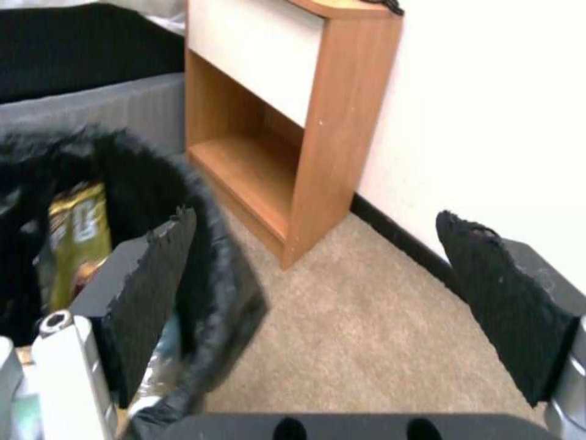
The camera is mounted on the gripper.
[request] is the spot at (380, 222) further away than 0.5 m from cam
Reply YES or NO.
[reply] YES.
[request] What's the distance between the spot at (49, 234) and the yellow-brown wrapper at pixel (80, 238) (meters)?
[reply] Approx. 0.023 m.
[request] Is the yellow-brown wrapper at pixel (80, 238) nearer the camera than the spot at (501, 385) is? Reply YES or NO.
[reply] YES.
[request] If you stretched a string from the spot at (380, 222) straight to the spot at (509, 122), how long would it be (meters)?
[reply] Approx. 0.361 m.
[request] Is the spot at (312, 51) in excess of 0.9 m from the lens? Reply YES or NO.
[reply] NO.
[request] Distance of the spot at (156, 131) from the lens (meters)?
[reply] Approx. 0.811 m.
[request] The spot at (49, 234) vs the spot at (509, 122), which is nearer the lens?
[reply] The spot at (49, 234).
